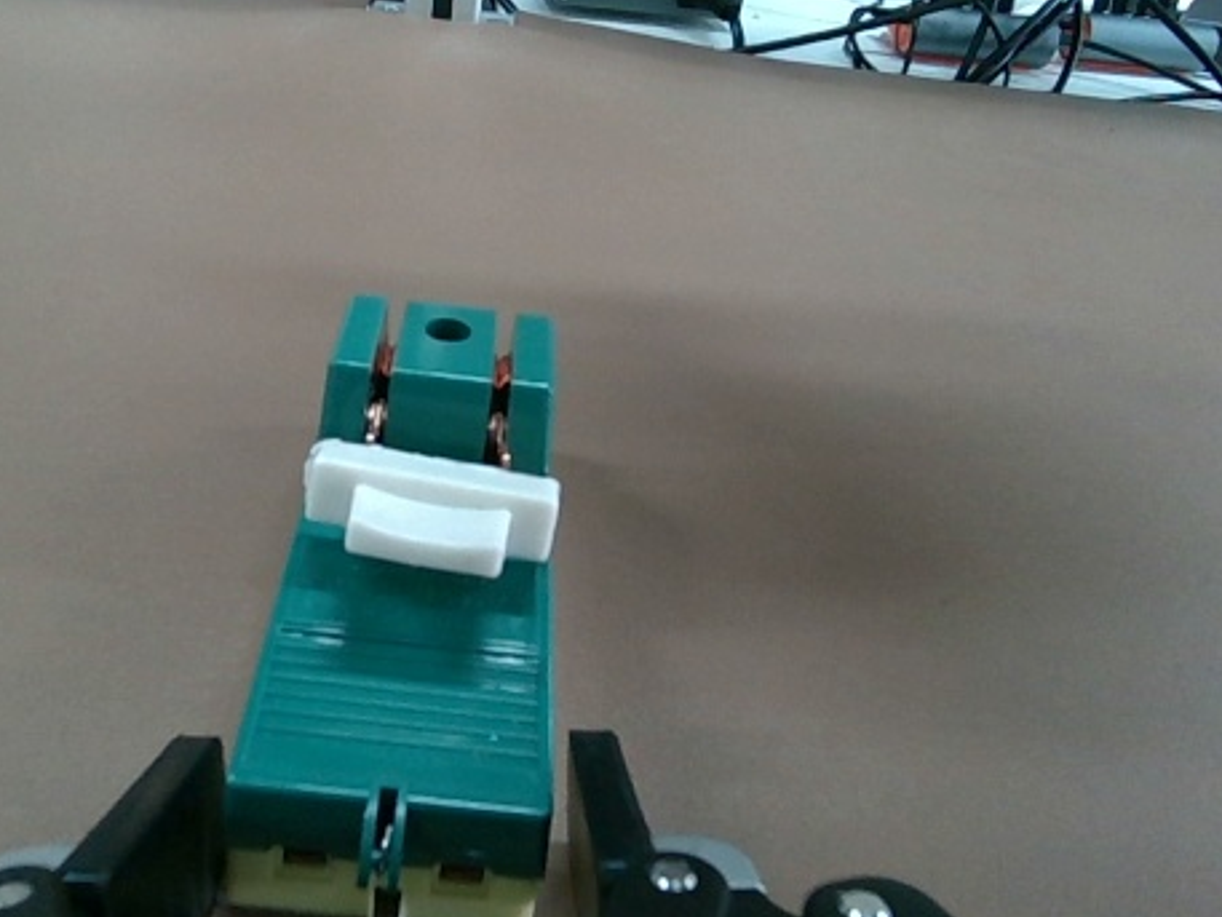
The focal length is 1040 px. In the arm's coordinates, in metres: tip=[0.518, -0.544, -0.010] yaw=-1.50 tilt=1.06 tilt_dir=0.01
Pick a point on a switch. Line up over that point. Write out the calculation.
Switch: at (413, 667)
Spot straight below the gripper: (395, 785)
Gap right in the image ≈ 0.001 m
Gap up in the image ≈ -0.001 m
Image right, in the arm's axes = (cos(yaw), sin(yaw)) = (cos(-1.50), sin(-1.50)) = (0.071, -0.997)
Image up, in the arm's axes = (-sin(yaw), cos(yaw)) = (0.997, 0.071)
Move = gap right * image right + gap up * image up = 0.001 * (0.071, -0.997) + (-0.001) * (0.997, 0.071) = (-0.001, -0.001) m
Goal = tip + move = (0.518, -0.544) + (-0.001, -0.001) = (0.517, -0.545) m
Distance to move = sqrt((-0.001)^2 + (-0.001)^2) = 0.001 m
Lined up to begin with (within 0.02 m)? 0.001 < 0.02, so yes
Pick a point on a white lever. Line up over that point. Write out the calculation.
White lever: at (429, 514)
Spot straight below the gripper: (395, 785)
Gap right in the image ≈ 0.001 m
Gap up in the image ≈ 0.011 m
Image right, in the arm's axes = (cos(yaw), sin(yaw)) = (cos(-1.50), sin(-1.50)) = (0.071, -0.997)
Image up, in the arm's axes = (-sin(yaw), cos(yaw)) = (0.997, 0.071)
Move = gap right * image right + gap up * image up = 0.001 * (0.071, -0.997) + 0.011 * (0.997, 0.071) = (0.011, 0.000) m
Goal = tip + move = (0.518, -0.544) + (0.011, 0.000) = (0.529, -0.544) m
Distance to move = sqrt(0.011^2 + 0.000^2) = 0.011 m
Lined up to begin with (within 0.02 m)? 0.011 < 0.02, so yes
